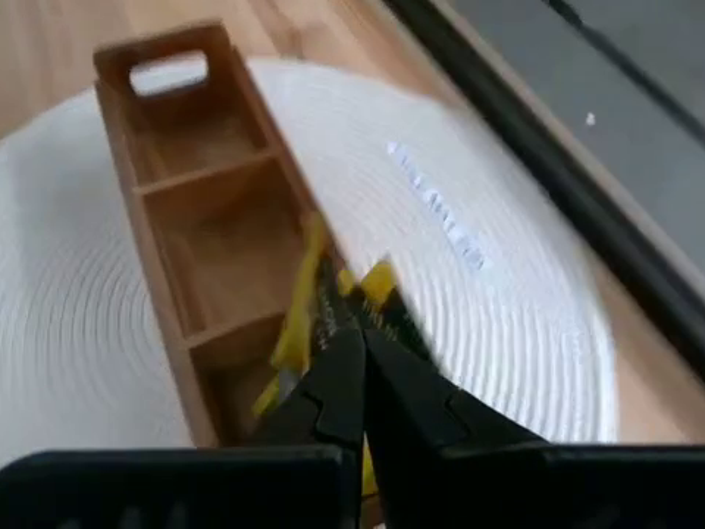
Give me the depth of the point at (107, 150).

Its depth is about 11.0in.

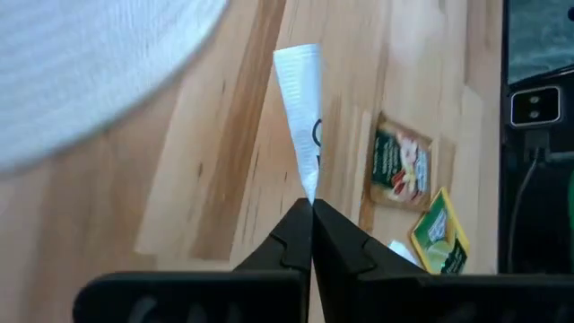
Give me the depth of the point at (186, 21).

Its depth is about 5.6in.

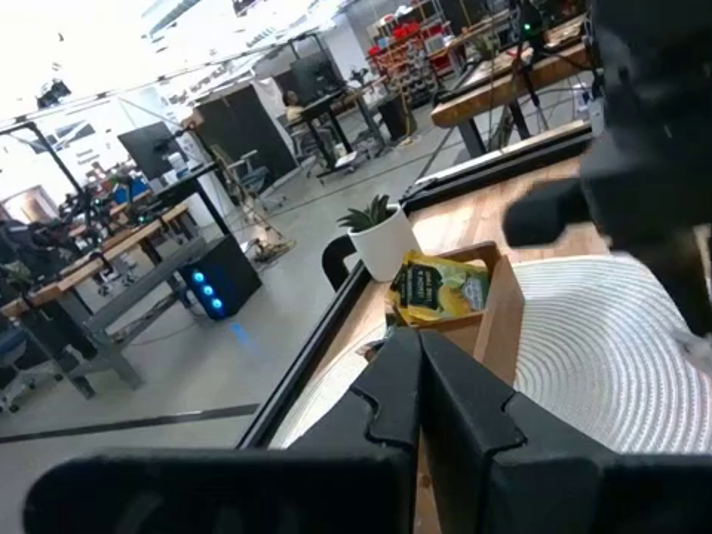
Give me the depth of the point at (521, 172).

Its depth is about 28.4in.

